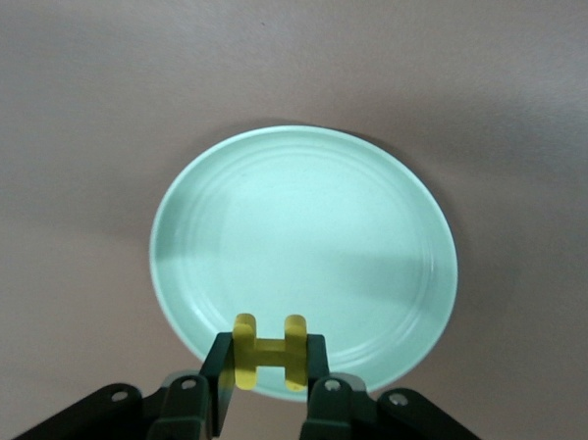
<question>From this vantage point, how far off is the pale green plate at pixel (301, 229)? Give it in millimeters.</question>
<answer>259 mm</answer>
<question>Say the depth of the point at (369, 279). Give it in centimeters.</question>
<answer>26.3 cm</answer>
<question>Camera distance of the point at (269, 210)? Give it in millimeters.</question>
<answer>257 mm</answer>
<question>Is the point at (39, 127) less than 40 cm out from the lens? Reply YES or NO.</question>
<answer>YES</answer>
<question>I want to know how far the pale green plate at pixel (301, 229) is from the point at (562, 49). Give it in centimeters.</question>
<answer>18.0 cm</answer>
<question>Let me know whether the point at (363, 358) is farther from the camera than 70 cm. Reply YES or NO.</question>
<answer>NO</answer>
